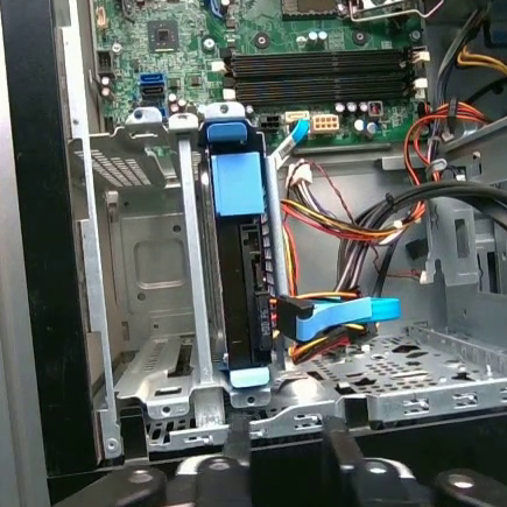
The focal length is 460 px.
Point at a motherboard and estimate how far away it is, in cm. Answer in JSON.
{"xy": [266, 41], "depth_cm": 34.8}
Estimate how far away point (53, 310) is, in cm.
17.8
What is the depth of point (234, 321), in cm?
20.7
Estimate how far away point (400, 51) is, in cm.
35.4
